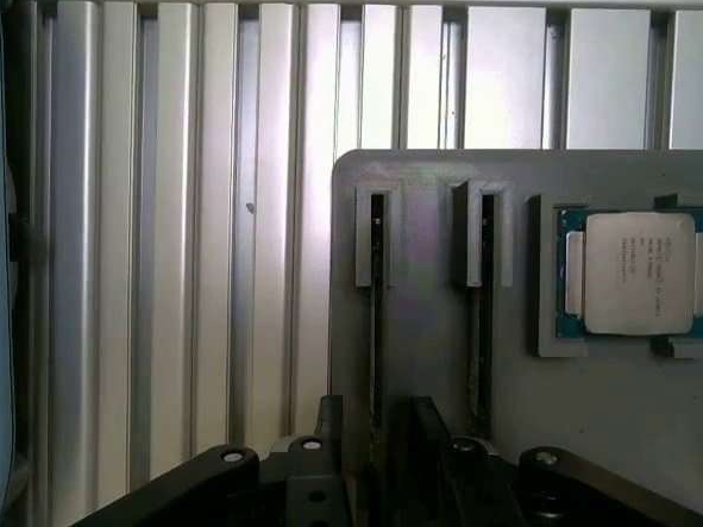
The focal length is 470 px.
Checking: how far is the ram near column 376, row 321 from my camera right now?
~6.8 inches

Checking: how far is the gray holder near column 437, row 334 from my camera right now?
~6.9 inches

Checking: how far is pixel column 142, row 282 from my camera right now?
~7.4 inches

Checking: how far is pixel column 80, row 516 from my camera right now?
~7.3 inches

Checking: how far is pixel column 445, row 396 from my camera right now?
~6.9 inches

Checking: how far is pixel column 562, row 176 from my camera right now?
~6.9 inches

